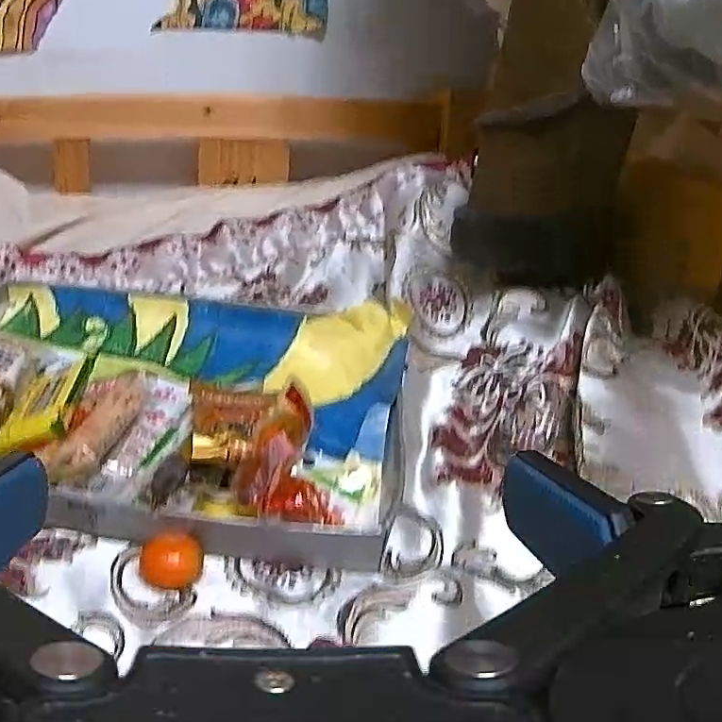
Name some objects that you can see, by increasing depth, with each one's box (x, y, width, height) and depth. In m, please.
1. red snack package: [260, 473, 83, 53]; 0.374 m
2. wrapped bread snack: [36, 372, 113, 111]; 0.434 m

